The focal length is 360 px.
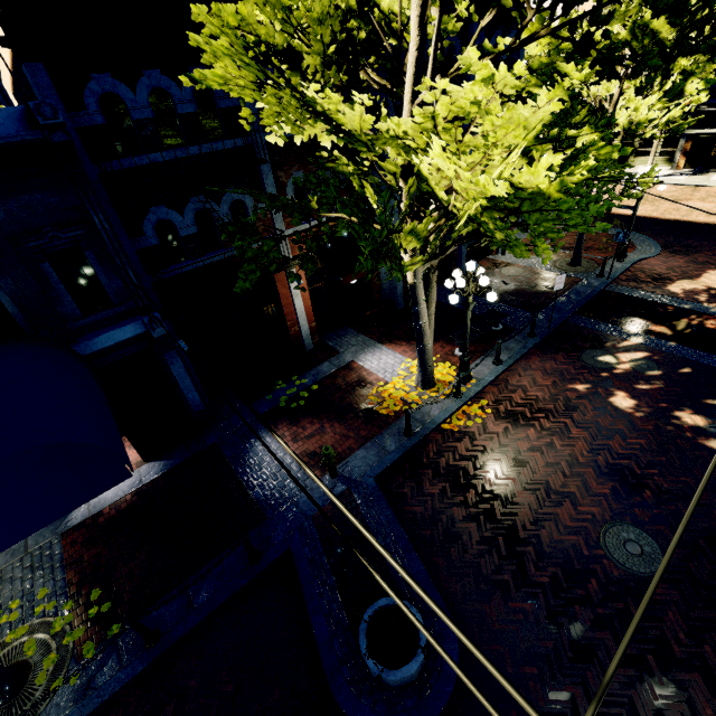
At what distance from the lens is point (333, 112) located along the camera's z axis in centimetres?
498

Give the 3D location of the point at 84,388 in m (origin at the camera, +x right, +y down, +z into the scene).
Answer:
(-4.75, 0.53, 6.21)

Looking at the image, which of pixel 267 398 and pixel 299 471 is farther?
pixel 267 398

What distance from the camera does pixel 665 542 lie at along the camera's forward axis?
21.9ft

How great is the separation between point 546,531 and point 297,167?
1102 cm

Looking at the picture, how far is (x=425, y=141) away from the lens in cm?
502

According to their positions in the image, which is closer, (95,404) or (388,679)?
(388,679)

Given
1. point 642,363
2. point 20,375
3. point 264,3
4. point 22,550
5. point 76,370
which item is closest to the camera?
point 264,3

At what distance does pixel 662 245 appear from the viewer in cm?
1695

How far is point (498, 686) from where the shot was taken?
5359mm

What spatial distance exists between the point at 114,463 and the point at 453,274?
315 inches

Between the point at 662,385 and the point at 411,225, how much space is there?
8871 mm

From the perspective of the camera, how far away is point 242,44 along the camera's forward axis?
16.1 feet

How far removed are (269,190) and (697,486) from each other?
12.3 metres

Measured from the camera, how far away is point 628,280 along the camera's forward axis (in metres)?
14.6

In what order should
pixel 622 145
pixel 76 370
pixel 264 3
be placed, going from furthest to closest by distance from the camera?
pixel 622 145, pixel 76 370, pixel 264 3

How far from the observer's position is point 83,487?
5.05 m

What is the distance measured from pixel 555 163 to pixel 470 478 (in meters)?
6.36

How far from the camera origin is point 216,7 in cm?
484

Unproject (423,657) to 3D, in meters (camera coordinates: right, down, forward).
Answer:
(0.95, 4.36, 5.21)

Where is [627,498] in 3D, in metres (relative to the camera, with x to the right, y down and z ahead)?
(5.57, 2.91, 7.41)

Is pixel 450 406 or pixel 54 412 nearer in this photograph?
pixel 54 412

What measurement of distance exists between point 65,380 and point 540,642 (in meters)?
8.92
